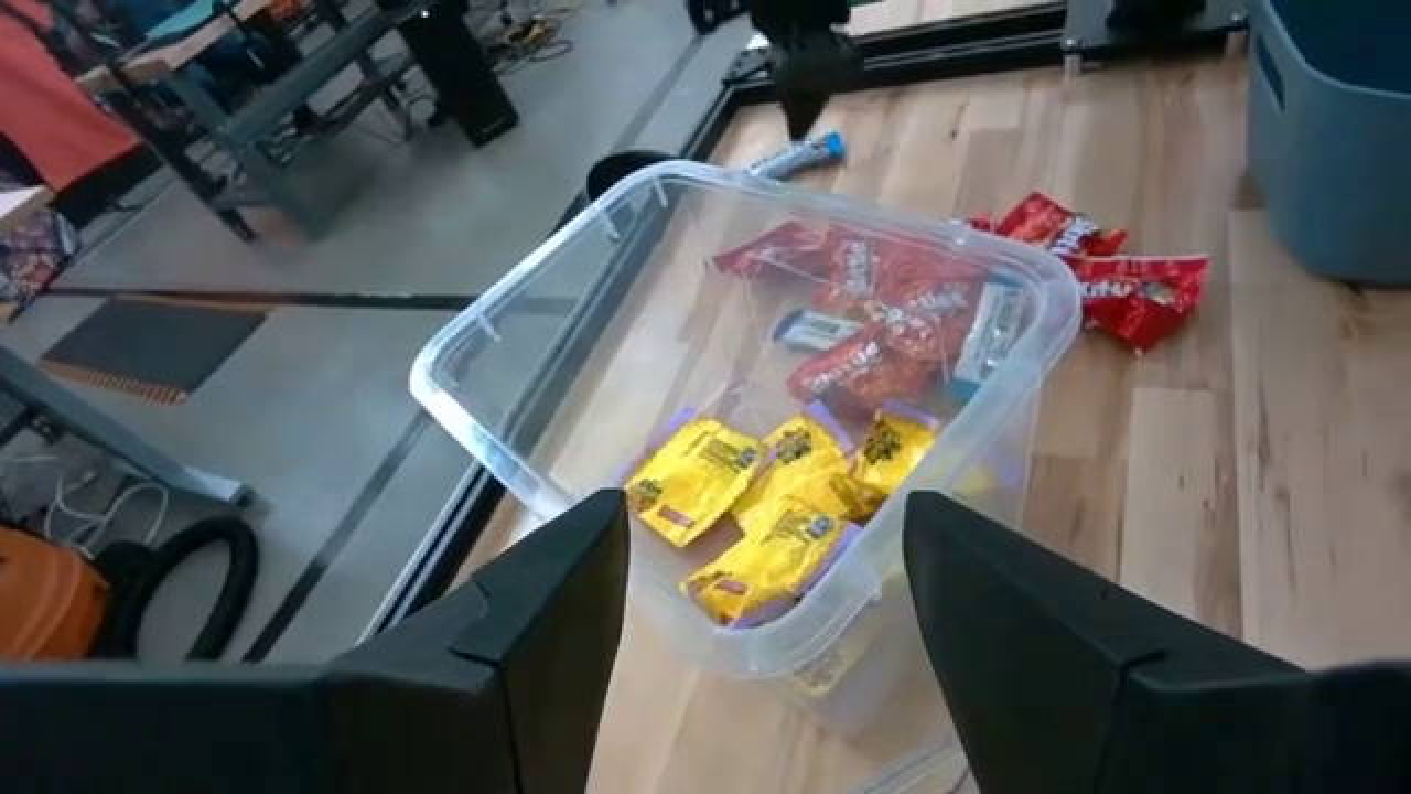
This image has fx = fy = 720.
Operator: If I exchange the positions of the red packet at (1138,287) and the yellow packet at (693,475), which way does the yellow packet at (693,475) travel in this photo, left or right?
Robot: right
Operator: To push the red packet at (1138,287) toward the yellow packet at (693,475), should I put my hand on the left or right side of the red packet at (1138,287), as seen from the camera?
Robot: right
